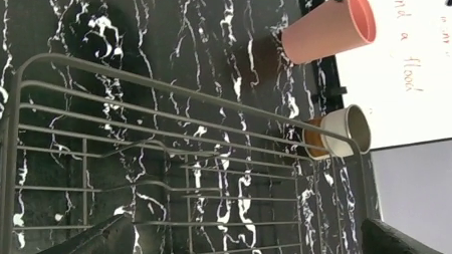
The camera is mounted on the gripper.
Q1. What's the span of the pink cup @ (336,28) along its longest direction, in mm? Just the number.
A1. 146

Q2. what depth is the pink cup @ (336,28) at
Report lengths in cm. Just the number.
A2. 55.3

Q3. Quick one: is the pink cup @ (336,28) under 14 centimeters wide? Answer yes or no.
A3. yes

